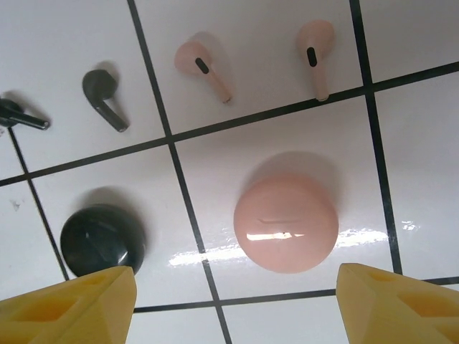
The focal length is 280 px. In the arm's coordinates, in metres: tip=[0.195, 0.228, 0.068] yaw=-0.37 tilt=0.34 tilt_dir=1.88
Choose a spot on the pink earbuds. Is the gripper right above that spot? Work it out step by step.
Pink earbuds: pixel (202, 66)
Where the gripper would land: (258, 218)
Error right in the image ≈ -0.024 m
Error up in the image ≈ 0.075 m
Image right, in the arm's axes = (cos(yaw), sin(yaw)) = (cos(-0.37), sin(-0.37)) = (0.932, -0.362)
Image up, in the arm's axes = (-sin(yaw), cos(yaw)) = (0.362, 0.932)
Move = error right × image right + error up × image up = -0.024 × (0.932, -0.362) + 0.075 × (0.362, 0.932) = (0.005, 0.079) m
Goal = tip + move = (0.195, 0.228) + (0.005, 0.079) = (0.200, 0.307) m
Distance to move = √(0.005² + 0.079²) = 0.079 m
Lined up (within 0.02 m)? 0.079 ≥ 0.02, so no
